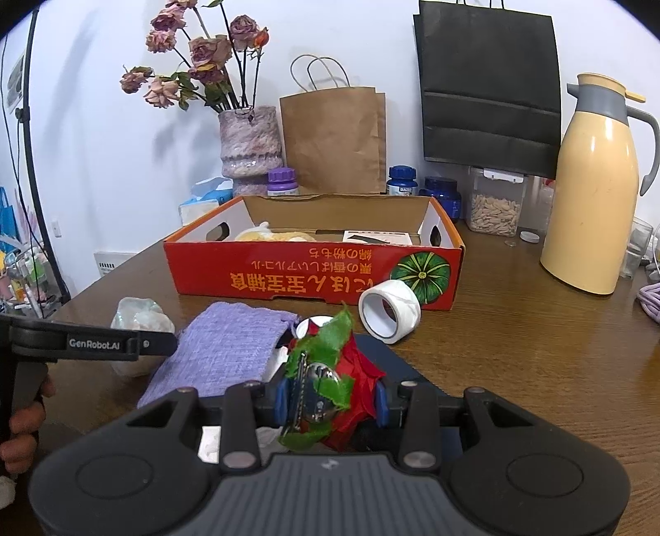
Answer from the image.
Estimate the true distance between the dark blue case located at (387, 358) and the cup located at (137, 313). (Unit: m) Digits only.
0.21
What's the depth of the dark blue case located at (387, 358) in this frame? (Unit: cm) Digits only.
21
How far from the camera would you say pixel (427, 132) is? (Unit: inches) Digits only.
18
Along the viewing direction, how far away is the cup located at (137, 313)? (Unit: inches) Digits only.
9
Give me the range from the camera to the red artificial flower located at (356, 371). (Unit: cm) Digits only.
12
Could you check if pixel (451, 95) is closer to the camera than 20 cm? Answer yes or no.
no
